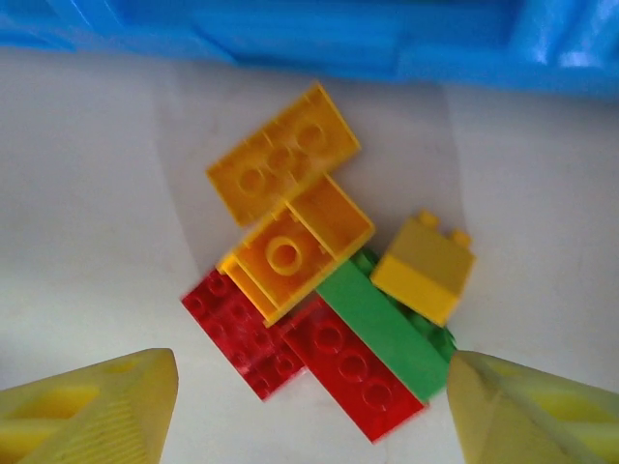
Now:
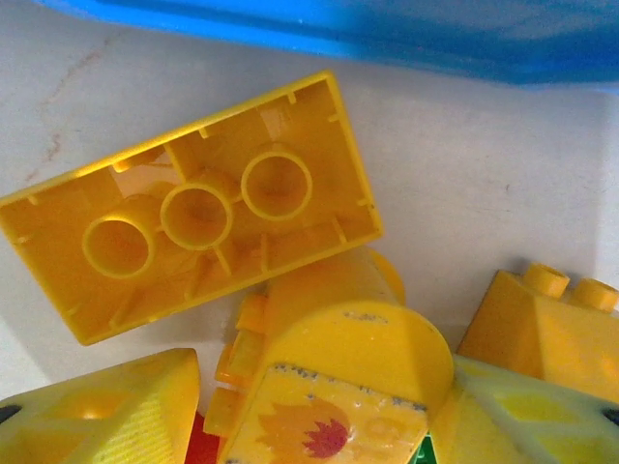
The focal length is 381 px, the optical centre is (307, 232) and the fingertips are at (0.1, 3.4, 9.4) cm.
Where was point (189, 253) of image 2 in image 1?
[277, 178]
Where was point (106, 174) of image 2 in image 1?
[247, 151]
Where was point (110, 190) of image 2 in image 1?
[248, 159]
